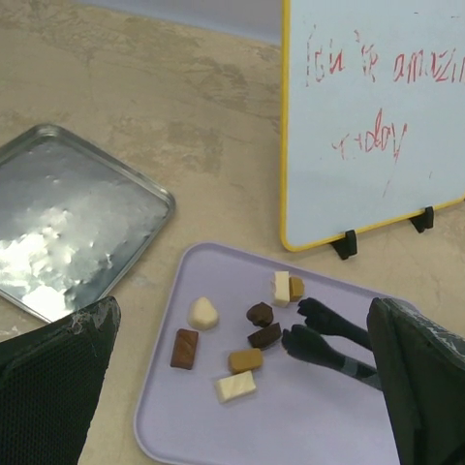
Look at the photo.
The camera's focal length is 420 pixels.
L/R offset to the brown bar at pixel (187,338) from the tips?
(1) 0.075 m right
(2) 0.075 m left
(2) 0.075 m left
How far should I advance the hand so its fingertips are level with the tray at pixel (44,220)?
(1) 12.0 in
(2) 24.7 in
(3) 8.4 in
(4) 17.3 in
(3) 8.4 in
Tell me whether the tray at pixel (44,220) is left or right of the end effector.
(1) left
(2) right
(1) left
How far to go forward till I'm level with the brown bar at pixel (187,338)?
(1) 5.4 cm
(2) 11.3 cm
(2) 11.3 cm
